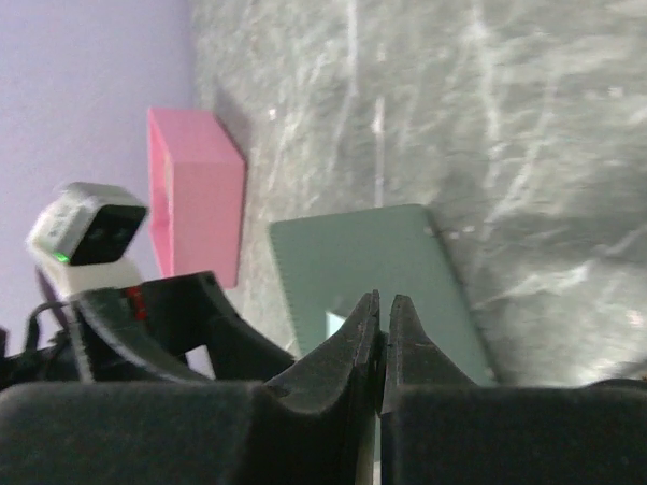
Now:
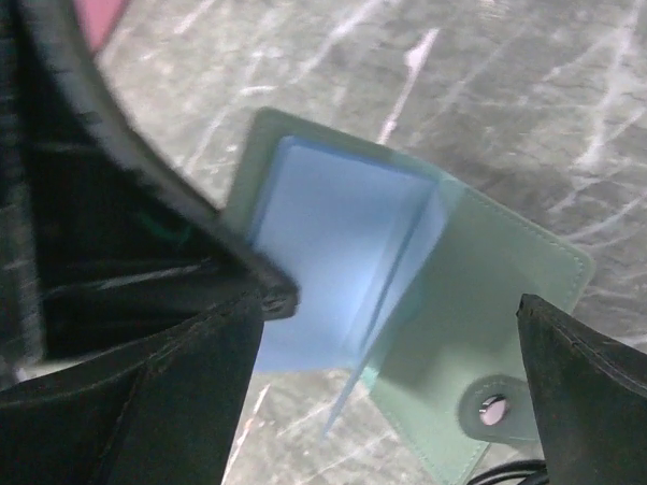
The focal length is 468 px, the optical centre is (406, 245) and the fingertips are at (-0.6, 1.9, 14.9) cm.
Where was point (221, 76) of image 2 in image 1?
[294, 204]
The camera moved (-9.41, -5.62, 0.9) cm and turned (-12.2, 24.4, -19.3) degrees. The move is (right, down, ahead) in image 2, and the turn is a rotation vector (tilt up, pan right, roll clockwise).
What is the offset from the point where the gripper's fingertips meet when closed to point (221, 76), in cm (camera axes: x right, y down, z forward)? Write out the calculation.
In image 1: (294, 204)
Lens distortion: small
Without the rotation = (294, 204) rotated by (12.2, -24.4, 19.3) degrees = (79, -7)
Parallax in x = 79 − 221 = -142 px
Pixels from centre = 79 − 406 = -327 px
Depth = (focal length × move right − pixels from centre × move ahead) ÷ parallax = (468 × (-9.41) − (-327) × 0.9) ÷ (-142) = (-4403.88 − (-294.3)) ÷ (-142) = -4109.58 ÷ (-142) = 28.9 cm
Right of the camera = (x − centre x) × depth ÷ focal length = (221 − 406) × 28.9 ÷ 468 = -11.4 cm
Down from the camera = (y − centre y) × depth ÷ focal length = (76 − 245) × 28.9 ÷ 468 = -10.4 cm
Offset = (right, down, depth) − fingertips = (-11.4, -10.4, 28.9) − (-0.6, 1.9, 14.9) = (-10.8, -12.3, 14.0) cm
Would the fingertips close on that exact spot? no
